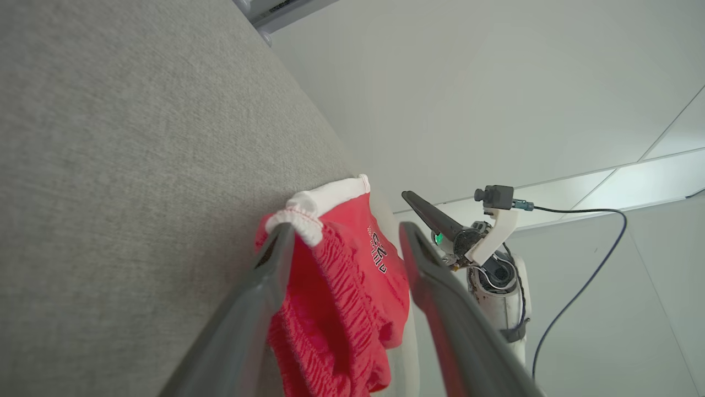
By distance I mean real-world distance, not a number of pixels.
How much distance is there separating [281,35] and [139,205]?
1.735 feet

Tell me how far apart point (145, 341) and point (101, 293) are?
0.025m

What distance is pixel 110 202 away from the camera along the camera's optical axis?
0.103 meters

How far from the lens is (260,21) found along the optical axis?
0.498 metres

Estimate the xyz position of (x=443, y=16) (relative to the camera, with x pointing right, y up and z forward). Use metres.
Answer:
(0.179, 0.381, 0.515)

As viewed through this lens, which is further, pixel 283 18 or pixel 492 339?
pixel 283 18

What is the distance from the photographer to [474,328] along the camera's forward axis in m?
0.063

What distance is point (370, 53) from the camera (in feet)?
1.876

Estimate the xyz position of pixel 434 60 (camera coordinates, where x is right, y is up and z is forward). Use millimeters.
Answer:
(187, 340, 603)

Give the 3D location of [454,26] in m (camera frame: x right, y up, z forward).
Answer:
(0.207, 0.375, 0.535)

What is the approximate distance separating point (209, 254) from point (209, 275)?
0.44 inches

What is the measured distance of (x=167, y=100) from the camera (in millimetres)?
143

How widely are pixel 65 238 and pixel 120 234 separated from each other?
1.8 centimetres

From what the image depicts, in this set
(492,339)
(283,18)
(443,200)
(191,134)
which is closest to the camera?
(492,339)

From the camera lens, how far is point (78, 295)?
86 millimetres

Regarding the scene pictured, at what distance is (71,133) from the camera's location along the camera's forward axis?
9.4 centimetres

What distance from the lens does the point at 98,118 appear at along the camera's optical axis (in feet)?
0.345

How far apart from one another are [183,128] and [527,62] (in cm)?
77.1

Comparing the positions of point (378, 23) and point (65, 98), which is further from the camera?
point (378, 23)

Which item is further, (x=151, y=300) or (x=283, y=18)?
(x=283, y=18)

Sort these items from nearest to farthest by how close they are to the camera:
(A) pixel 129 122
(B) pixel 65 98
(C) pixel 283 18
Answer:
(B) pixel 65 98 → (A) pixel 129 122 → (C) pixel 283 18

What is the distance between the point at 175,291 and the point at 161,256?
0.056ft

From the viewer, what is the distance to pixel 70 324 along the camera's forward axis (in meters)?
0.082
